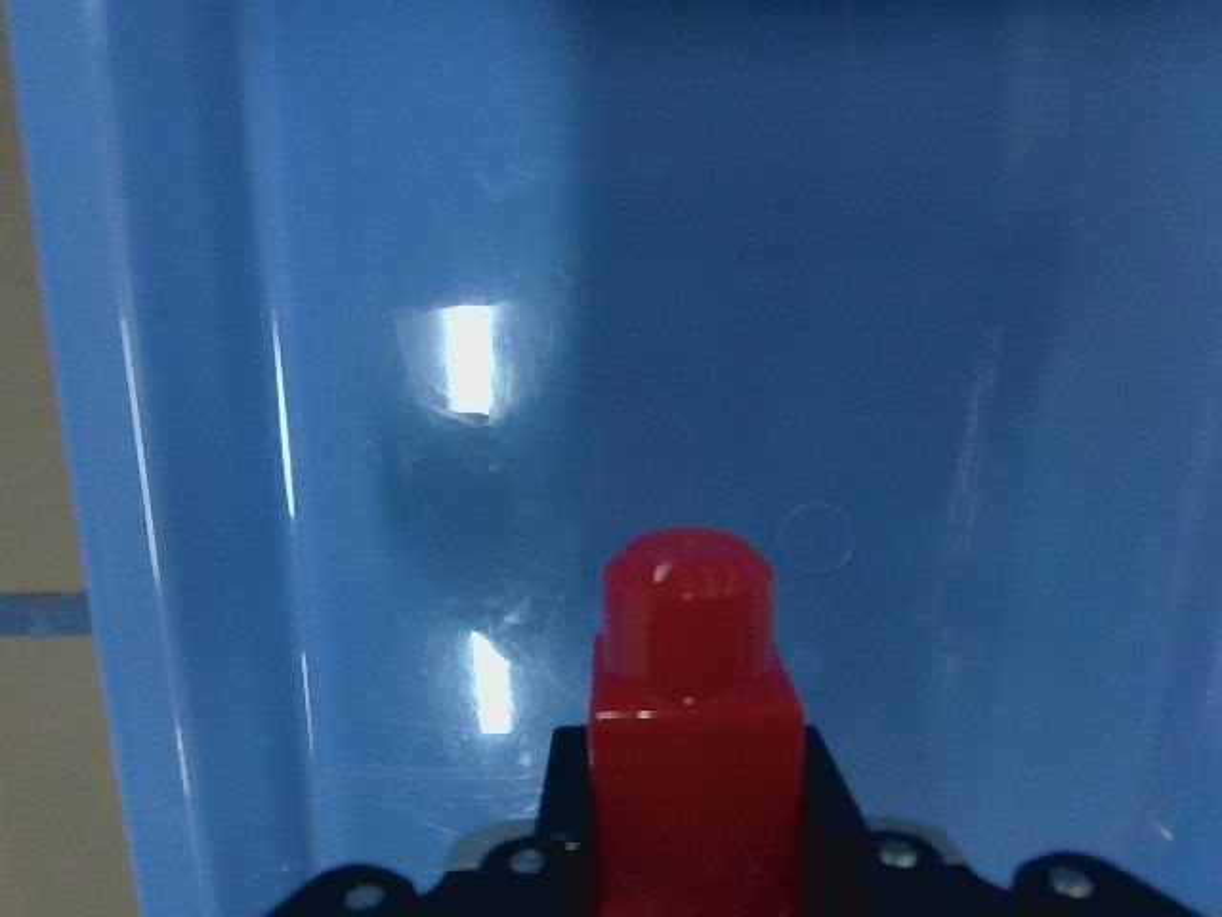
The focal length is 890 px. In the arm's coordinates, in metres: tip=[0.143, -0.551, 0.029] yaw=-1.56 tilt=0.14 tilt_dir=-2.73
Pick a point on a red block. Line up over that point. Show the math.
Red block: at (688, 734)
Going straight down, the gripper lands at: (684, 779)
Gap right in the picture ≈ -0.004 m
Gap up in the picture ≈ 0.028 m
Picture right, in the arm's axes = (cos(yaw), sin(yaw)) = (cos(-1.56), sin(-1.56)) = (0.011, -1.000)
Picture up, in the arm's axes = (-sin(yaw), cos(yaw)) = (1.000, 0.011)
Move = gap right × picture right + gap up × picture up = -0.004 × (0.011, -1.000) + 0.028 × (1.000, 0.011) = (0.028, 0.004) m
Goal = tip + move = (0.143, -0.551) + (0.028, 0.004) = (0.171, -0.547) m
Distance to move = √(0.028² + 0.004²) = 0.028 m
Lined up already (within 0.02 m)? 0.028 ≥ 0.02, so no
